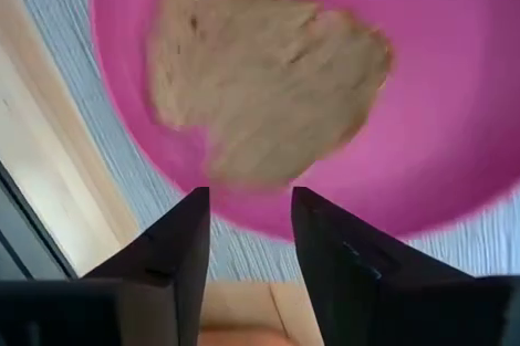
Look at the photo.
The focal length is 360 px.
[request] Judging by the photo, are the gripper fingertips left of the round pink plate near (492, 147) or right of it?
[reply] Left
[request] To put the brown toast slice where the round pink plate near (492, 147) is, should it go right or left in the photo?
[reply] Right
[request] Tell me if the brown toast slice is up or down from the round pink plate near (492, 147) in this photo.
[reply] Up
